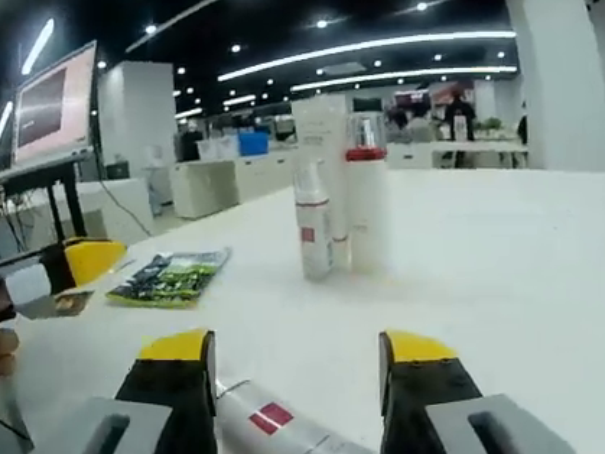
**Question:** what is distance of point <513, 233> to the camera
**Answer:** 381 millimetres

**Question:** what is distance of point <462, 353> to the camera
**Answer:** 186 millimetres

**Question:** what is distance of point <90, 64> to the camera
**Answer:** 464 millimetres

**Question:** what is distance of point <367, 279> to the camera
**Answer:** 319 millimetres

